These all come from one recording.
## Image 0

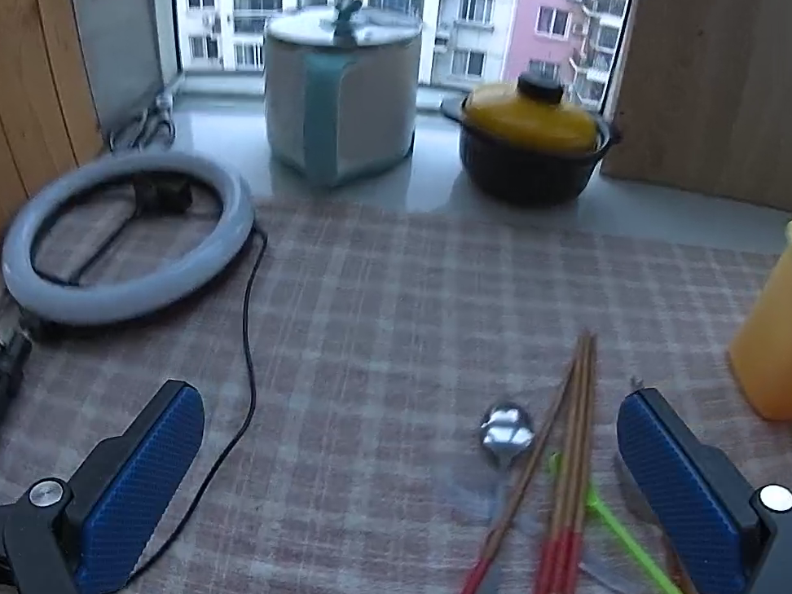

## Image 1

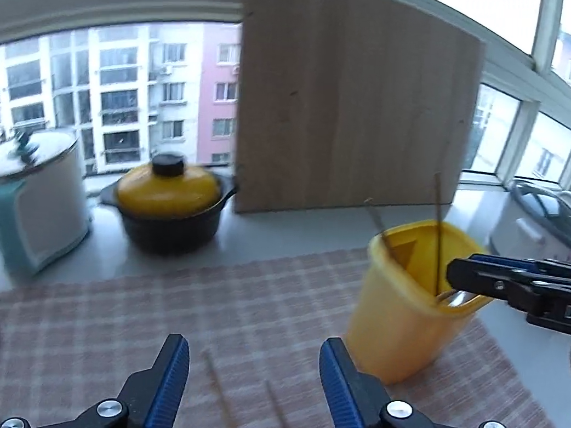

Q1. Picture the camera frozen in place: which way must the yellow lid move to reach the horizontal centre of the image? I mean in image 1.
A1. Right.

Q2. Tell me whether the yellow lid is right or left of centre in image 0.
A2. Right.

